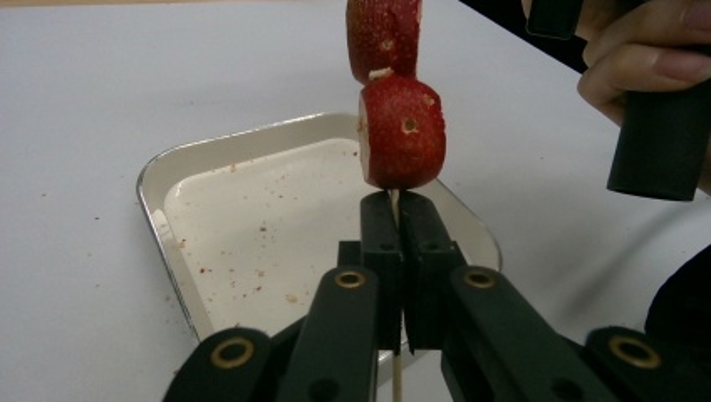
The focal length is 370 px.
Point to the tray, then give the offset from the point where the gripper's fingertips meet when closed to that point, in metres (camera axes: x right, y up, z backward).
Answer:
(180, 163), offset (-0.107, 0.028, -0.087)

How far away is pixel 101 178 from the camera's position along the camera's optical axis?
0.654 ft

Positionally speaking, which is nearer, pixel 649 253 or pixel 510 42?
pixel 649 253

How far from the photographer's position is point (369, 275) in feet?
0.24

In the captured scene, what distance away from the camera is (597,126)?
0.35m

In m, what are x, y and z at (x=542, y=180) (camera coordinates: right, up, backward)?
(0.140, 0.016, -0.271)

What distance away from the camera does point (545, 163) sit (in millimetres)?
287

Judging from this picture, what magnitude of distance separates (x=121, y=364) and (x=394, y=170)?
132 millimetres

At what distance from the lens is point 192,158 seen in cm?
20.5

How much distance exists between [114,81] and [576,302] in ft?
1.09

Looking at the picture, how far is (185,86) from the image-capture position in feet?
0.89

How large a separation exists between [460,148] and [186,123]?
198 mm

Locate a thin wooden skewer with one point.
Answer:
(398, 379)

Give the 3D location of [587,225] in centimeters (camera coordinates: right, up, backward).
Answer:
(15.7, -1.6, -24.5)

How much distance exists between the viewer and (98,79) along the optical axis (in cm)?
25.8

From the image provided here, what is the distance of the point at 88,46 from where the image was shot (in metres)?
0.28

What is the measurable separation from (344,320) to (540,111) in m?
0.35

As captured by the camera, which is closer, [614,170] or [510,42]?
[614,170]

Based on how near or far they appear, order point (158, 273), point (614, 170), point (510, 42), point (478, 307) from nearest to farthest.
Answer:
1. point (478, 307)
2. point (614, 170)
3. point (158, 273)
4. point (510, 42)
